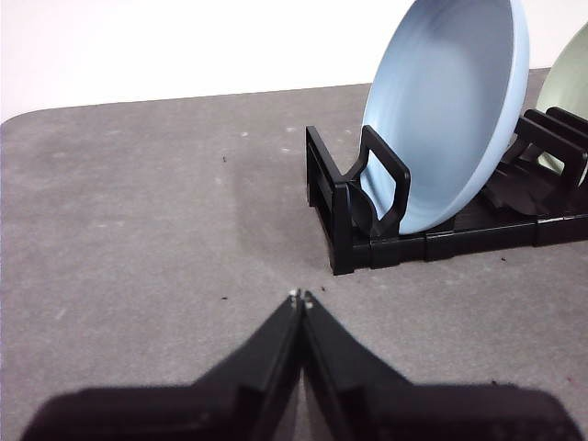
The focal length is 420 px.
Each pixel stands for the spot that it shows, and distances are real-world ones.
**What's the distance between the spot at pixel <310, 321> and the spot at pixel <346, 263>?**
roughly 21.5 centimetres

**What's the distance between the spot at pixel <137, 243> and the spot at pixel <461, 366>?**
roughly 27.0 centimetres

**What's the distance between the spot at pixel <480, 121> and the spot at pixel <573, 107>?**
roughly 21.1 centimetres

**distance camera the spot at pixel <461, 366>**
roughly 24.7 centimetres

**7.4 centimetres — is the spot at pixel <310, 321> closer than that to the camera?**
no

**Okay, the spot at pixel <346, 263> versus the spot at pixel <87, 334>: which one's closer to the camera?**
the spot at pixel <87, 334>

